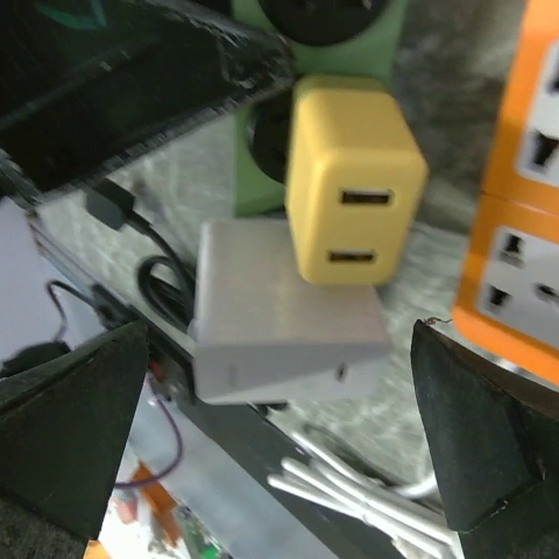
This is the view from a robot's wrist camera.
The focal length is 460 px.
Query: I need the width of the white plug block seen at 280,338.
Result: ~5.3 centimeters
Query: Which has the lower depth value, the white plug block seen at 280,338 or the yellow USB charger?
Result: The yellow USB charger
